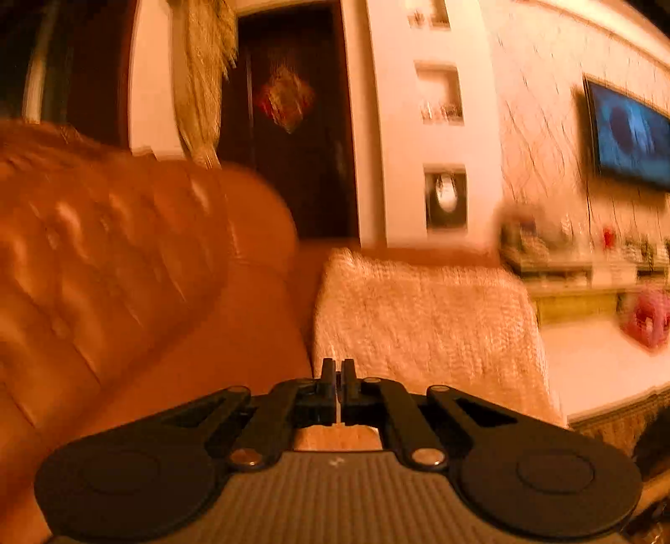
Quick one: depth of pixel (434, 442)?
Answer:
0.2 ft
how much further back is pixel (316, 129) compared to pixel (516, 158)
Answer:
1.1 ft
Which of the two, pixel (568, 137) or pixel (432, 321), is further from the camera?
Answer:
pixel (568, 137)
Which lies at the greater depth: pixel (283, 454) or pixel (242, 58)?
Answer:
pixel (242, 58)
Length of the straight line joining pixel (316, 129) and pixel (568, 137)?
Answer:
5.4 ft
Judging from the image, how far is pixel (434, 442) from pixel (432, 321)?
Answer:
2.0 ft
Please estimate how far pixel (283, 454) lies from pixel (516, 158).
Answer:
6.4 ft
